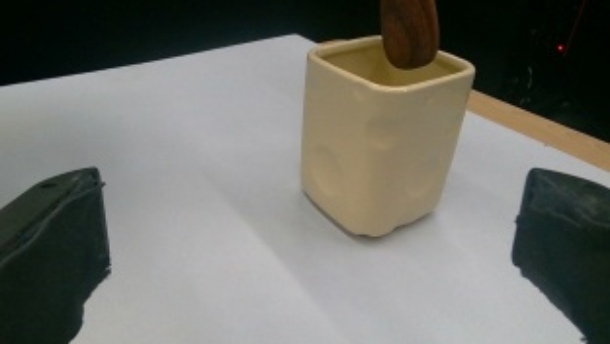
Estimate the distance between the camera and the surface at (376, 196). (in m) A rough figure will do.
0.26 metres
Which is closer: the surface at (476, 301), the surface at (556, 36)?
The surface at (476, 301)
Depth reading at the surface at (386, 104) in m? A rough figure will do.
0.23 metres
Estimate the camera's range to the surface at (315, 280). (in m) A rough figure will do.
0.26 metres
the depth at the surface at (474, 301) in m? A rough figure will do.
0.25 metres
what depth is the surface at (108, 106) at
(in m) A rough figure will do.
0.43 metres
